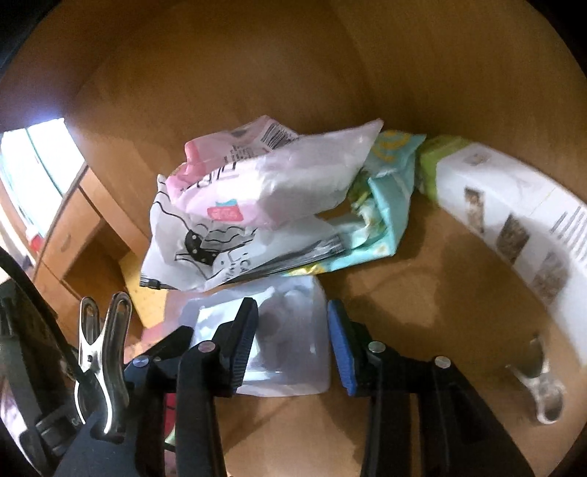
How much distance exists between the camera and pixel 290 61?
0.21m

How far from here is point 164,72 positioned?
0.610ft

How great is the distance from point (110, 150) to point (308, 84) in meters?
0.29

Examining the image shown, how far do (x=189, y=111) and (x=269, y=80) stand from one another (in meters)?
0.11

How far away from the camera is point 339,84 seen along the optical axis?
23.4cm

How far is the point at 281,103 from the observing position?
0.798 ft

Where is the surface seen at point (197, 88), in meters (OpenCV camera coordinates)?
(-0.120, -0.197, 0.212)

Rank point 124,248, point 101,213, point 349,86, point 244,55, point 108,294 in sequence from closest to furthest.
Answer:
point 244,55
point 349,86
point 101,213
point 108,294
point 124,248

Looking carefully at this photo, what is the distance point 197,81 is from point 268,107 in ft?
0.33

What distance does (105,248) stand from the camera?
1.08 m

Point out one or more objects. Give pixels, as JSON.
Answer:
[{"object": "pink packet", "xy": [257, 172]}, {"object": "white printed bag", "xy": [205, 252]}, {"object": "teal packet", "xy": [389, 206]}, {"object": "tray", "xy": [289, 330]}, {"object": "white-and-green carton", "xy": [514, 217]}]

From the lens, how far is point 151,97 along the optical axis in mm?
200

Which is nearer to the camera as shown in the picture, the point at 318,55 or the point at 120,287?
the point at 318,55

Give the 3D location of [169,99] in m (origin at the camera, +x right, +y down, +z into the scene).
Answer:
(-0.158, -0.187, 0.210)

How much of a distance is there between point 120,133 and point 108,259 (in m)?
1.31

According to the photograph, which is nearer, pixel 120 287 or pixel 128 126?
pixel 128 126

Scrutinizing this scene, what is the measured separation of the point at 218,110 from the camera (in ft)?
0.77

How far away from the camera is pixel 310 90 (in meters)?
0.24
